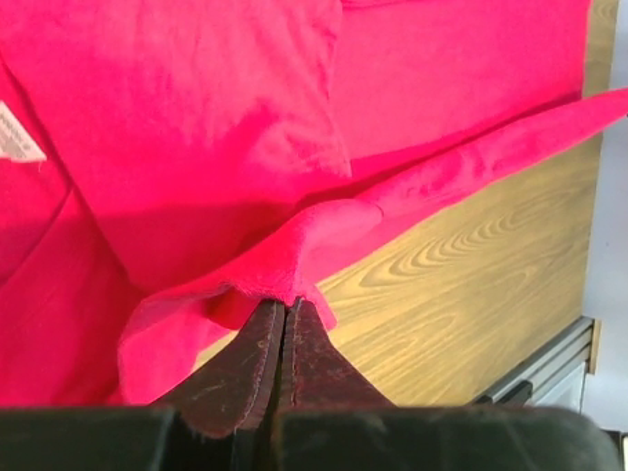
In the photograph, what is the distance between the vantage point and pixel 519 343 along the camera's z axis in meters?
0.643

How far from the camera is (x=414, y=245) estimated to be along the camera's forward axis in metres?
0.450

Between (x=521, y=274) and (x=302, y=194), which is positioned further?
(x=521, y=274)

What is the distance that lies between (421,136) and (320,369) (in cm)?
35.3

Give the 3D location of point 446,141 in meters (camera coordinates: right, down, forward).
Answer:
(0.108, -0.076, 0.444)

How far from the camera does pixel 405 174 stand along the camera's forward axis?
401 millimetres

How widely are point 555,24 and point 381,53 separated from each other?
277 millimetres

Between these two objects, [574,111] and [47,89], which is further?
[574,111]

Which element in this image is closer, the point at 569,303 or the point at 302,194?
the point at 302,194

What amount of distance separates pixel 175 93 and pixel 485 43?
0.308m

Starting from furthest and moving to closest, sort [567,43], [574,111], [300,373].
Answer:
[567,43]
[574,111]
[300,373]

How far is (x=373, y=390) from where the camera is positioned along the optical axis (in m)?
0.082

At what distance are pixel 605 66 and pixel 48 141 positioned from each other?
2.229 ft

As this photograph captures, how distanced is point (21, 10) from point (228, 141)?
11.3 centimetres

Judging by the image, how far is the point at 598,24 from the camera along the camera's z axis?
63.8 centimetres

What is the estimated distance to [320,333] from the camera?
11.3 centimetres

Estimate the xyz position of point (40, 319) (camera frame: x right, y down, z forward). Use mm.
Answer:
(-122, 38, 239)

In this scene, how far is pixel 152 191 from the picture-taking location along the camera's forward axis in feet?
0.865

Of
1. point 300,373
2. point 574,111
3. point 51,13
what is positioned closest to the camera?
point 300,373

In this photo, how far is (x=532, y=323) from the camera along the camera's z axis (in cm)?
66.0

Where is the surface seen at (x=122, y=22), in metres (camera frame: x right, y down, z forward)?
(-0.086, -0.095, 0.241)

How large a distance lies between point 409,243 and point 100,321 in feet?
0.860

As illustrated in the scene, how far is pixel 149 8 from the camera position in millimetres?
250
